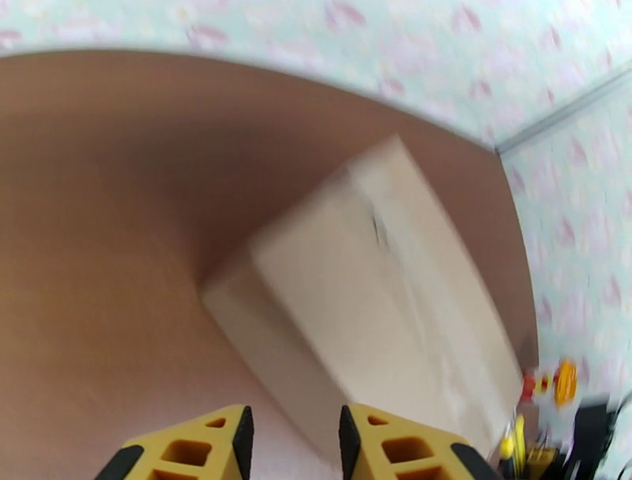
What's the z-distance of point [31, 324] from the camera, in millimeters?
207
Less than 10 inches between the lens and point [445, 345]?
yes
